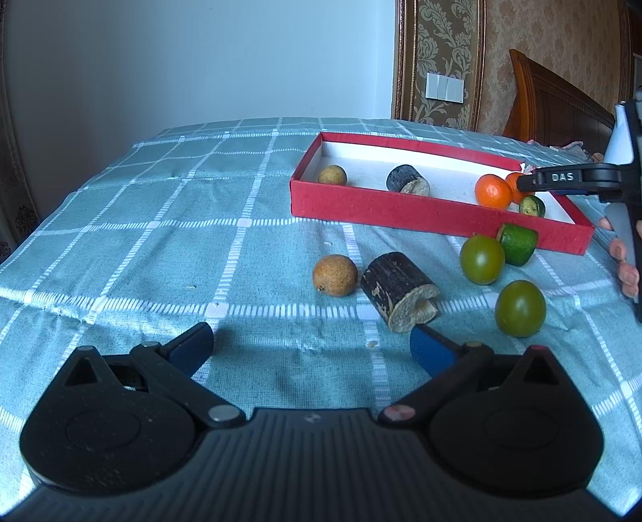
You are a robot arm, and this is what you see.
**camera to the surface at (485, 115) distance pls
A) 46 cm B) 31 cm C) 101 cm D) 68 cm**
C) 101 cm

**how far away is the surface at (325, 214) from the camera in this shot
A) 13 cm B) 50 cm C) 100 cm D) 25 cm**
D) 25 cm

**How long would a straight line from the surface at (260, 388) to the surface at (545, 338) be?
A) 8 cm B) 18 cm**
B) 18 cm

